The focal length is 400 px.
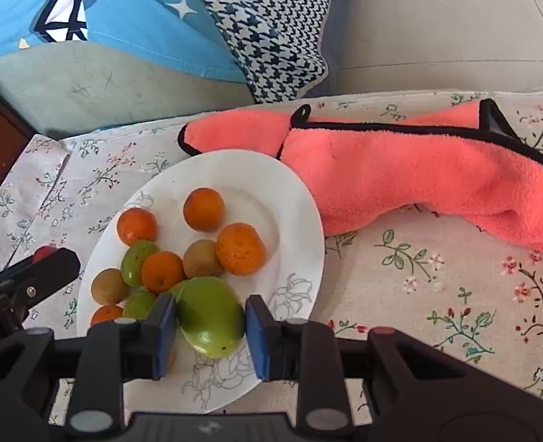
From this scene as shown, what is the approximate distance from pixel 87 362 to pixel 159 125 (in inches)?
14.75

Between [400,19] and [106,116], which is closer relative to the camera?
[106,116]

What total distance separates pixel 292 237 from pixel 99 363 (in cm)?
18.9

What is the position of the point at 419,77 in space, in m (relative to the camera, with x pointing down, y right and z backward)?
(-0.295, 0.320, -0.766)

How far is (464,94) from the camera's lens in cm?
28.2

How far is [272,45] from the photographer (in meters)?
0.443

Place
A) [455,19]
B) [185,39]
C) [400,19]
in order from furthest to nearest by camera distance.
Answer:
[400,19], [455,19], [185,39]

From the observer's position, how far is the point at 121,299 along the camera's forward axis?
0.281 m

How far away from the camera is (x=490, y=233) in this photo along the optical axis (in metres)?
0.220

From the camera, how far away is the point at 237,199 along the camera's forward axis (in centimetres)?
29.5

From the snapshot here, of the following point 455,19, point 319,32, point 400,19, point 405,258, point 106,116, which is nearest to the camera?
point 405,258

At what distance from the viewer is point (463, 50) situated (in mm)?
754

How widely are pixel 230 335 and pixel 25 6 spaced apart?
38.0cm

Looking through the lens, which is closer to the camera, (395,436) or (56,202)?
(395,436)

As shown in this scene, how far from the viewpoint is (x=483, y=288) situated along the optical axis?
20.9 cm

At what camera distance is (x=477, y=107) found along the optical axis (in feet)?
0.761

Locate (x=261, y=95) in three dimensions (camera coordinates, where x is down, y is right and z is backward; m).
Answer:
(-0.144, -0.009, -0.446)

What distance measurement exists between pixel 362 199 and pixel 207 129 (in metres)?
0.160

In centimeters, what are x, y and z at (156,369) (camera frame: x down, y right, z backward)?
(3.7, -2.7, -9.1)

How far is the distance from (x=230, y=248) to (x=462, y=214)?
146 mm

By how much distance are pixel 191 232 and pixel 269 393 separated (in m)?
0.137

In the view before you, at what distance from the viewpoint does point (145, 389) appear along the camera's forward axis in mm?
237

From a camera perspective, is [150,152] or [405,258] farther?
[150,152]
